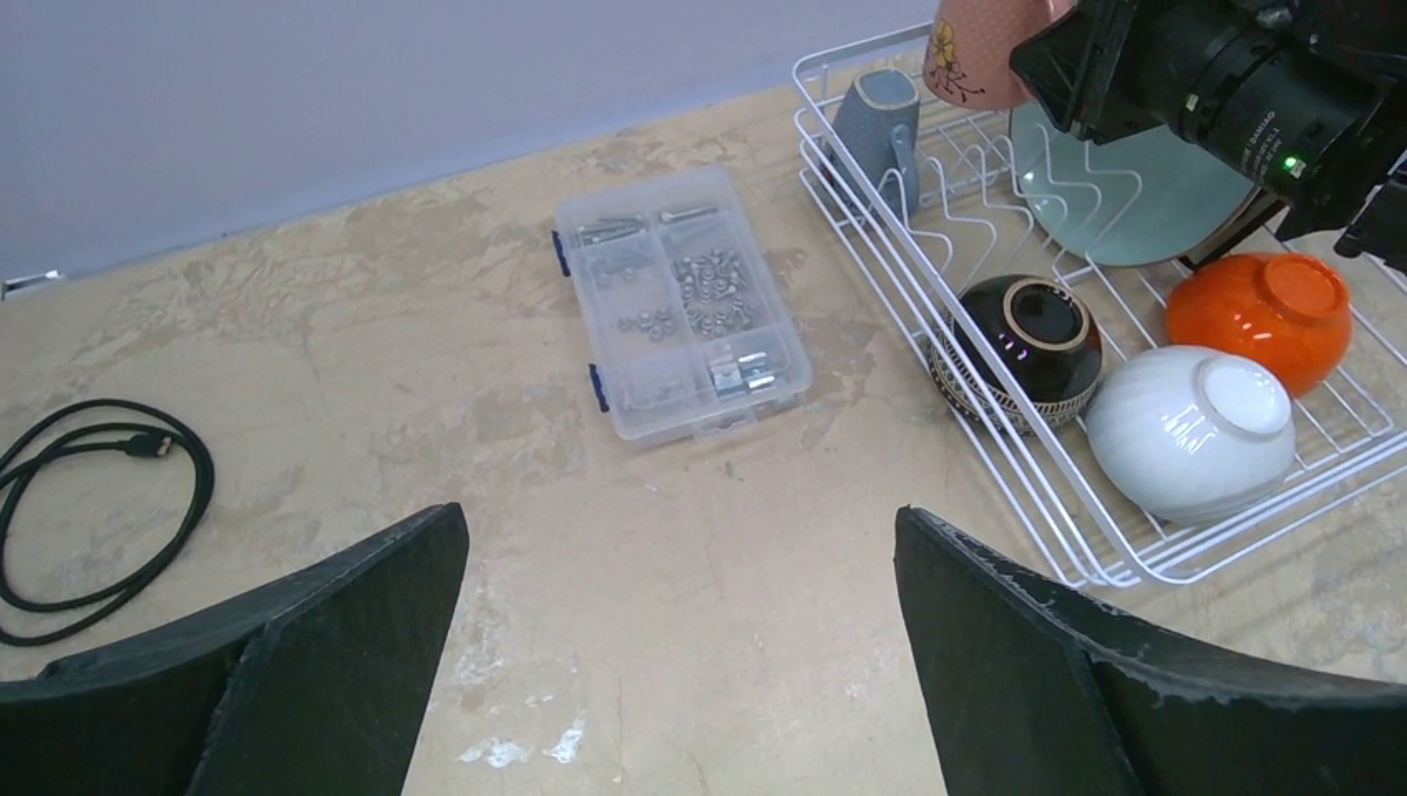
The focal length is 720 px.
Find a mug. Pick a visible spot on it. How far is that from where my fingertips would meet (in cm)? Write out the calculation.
Where the fingertips would meet: at (677, 519), depth ≈ 14.8 cm
Mug: at (876, 116), depth ≈ 48.3 cm
Ahead = object depth - fingertip depth = 48.3 - 14.8 = 33.5 cm
Right of the fingertips ≈ 11.8 cm
Down from the fingertips ≈ -21.7 cm
Straight-line distance = √(ahead² + right² + down²) = √(33.5² + 11.8² + (-21.7)²) = 41.6 cm
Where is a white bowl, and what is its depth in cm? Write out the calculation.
Location: (1188, 427)
Edges: (1154, 350), (1235, 513)
Size in the image = √((1235 - 1154)² + (513 - 350)²) = 182 px
Physical size ≈ 10.6 cm
Distance from the camera = focal length × physical size / size in the image = 720 × 10.6 / 182 = 41.9 cm
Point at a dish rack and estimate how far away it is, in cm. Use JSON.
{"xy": [969, 239], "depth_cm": 57.3}
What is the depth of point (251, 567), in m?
0.449
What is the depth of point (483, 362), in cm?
51.9
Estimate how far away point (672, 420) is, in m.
0.463
